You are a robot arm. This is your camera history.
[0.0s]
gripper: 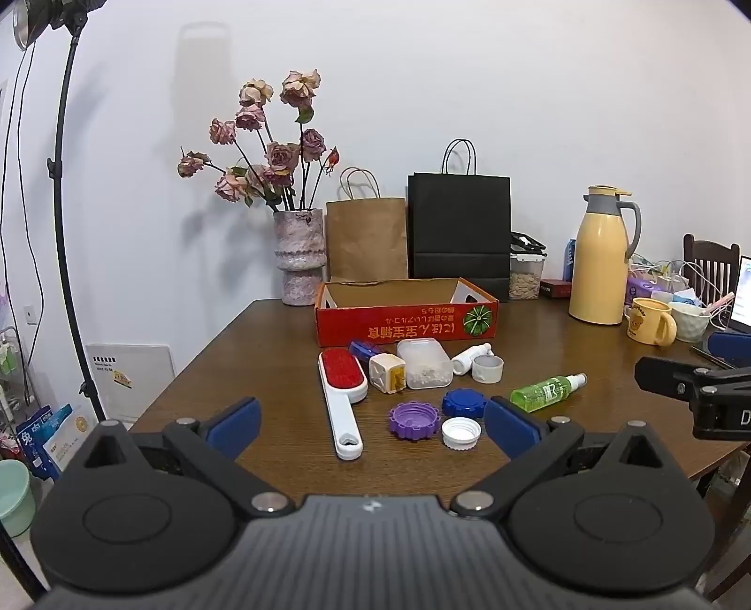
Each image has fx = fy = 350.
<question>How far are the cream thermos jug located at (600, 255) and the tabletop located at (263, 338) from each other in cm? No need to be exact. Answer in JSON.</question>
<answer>{"result_cm": 75}</answer>
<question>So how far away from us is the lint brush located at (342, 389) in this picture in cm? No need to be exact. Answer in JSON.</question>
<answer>{"result_cm": 42}</answer>
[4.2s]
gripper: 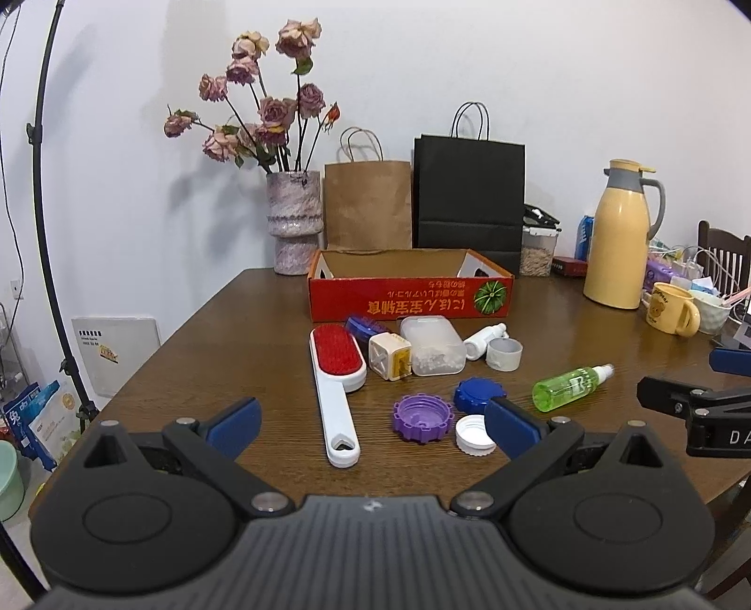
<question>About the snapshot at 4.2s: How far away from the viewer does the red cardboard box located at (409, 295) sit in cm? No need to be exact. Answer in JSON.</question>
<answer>{"result_cm": 54}</answer>
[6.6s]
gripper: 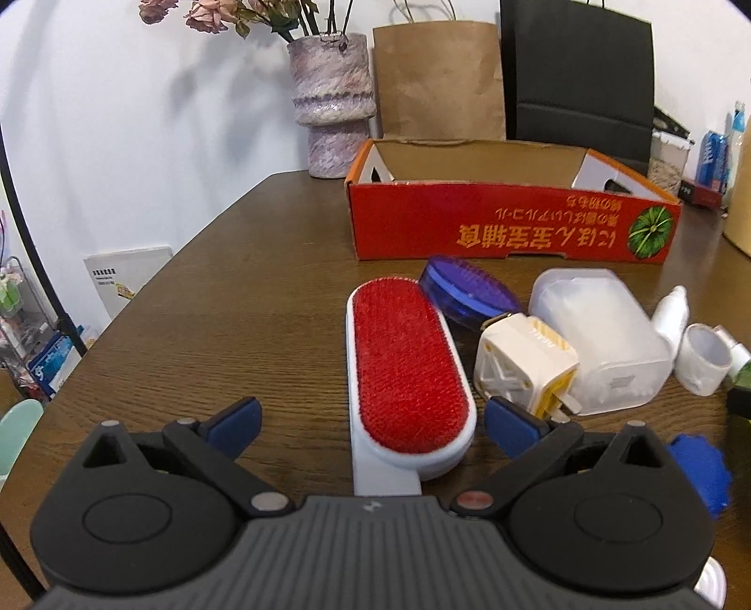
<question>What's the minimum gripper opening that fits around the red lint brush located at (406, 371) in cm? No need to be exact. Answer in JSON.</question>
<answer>{"result_cm": 5}</answer>
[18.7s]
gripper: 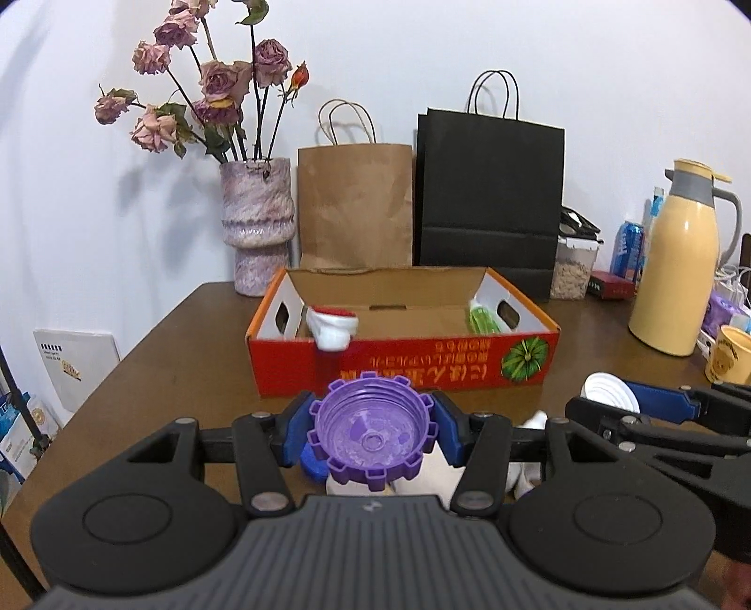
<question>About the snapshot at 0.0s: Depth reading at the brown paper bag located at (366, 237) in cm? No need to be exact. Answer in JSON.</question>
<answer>{"result_cm": 90}</answer>
